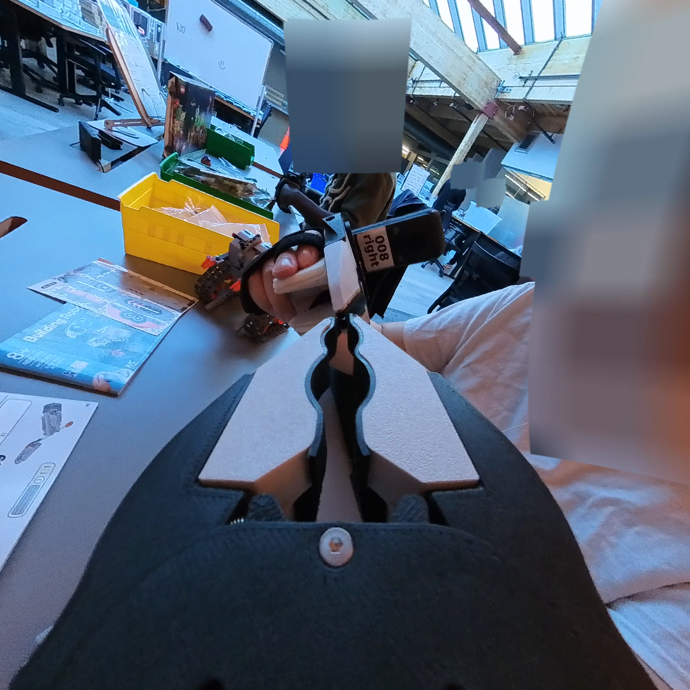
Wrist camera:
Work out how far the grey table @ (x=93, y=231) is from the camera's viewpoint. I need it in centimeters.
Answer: The depth is 54.3 centimeters.
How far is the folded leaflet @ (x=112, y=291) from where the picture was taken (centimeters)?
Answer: That's 44.5 centimeters.
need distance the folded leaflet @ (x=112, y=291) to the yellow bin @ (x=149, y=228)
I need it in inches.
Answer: 5.5 inches or so.
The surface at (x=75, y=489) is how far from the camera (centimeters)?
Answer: Close to 25.1 centimeters.
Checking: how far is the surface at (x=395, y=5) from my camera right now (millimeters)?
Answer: Maybe 4628 millimeters.
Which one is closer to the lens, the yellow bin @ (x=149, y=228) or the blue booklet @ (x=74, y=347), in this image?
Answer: the blue booklet
